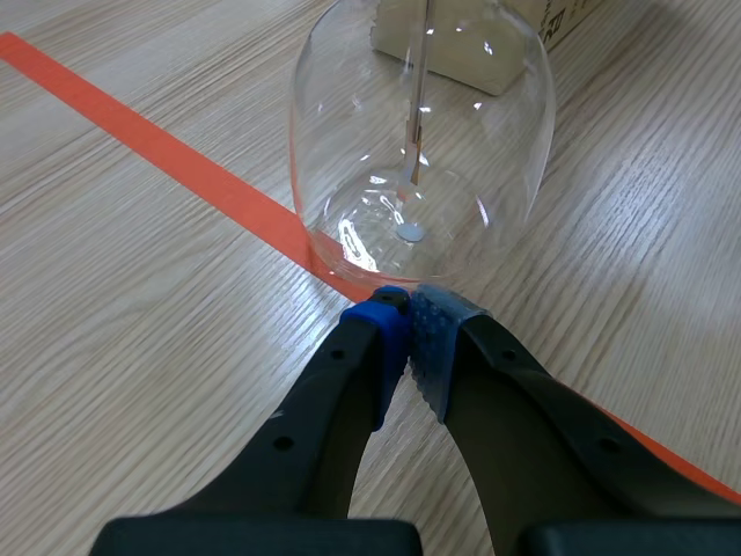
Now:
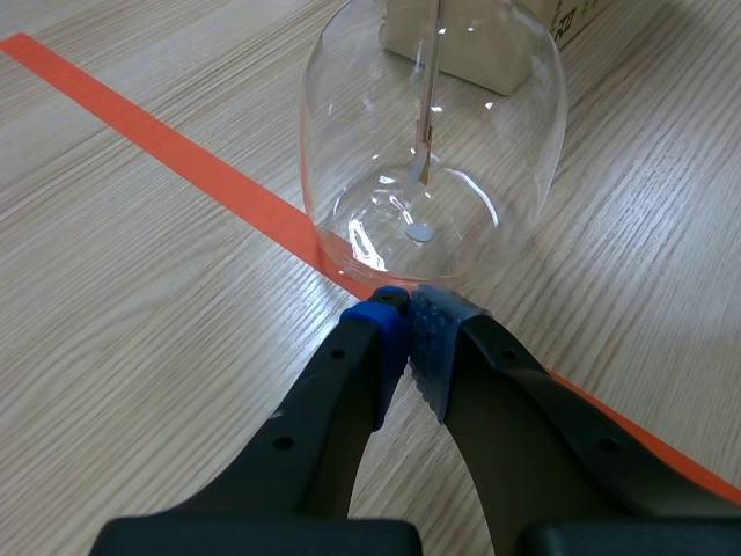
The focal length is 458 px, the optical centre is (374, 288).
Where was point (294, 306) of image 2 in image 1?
[285, 307]
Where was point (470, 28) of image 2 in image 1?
[458, 28]
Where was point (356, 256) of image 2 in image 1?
[346, 257]
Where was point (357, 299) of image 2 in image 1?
[348, 299]
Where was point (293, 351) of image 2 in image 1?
[284, 352]
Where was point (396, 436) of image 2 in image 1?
[387, 436]
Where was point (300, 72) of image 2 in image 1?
[291, 72]
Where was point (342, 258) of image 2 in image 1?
[332, 259]
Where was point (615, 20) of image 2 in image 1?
[604, 20]
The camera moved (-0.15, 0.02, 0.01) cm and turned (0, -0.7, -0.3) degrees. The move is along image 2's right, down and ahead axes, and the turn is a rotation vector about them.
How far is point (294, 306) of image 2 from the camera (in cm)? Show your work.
Match in image 1: (285, 307)
Lens distortion: small
With the camera's turn undone = (285, 307) rotated by (0, 0.7, 0.3) degrees = (291, 307)
Shift in x = 291 - 294 = -3 px, too small to triangulate
Depth by eye ≈ 18.5 cm
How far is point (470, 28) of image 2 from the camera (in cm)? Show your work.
Match in image 1: (458, 28)
Lens distortion: small
With the camera's turn undone = (458, 28) rotated by (0, 0.7, 0.3) degrees = (465, 28)
Shift in x = 465 - 470 = -5 px, too small to triangulate
Depth by eye ≈ 23.6 cm
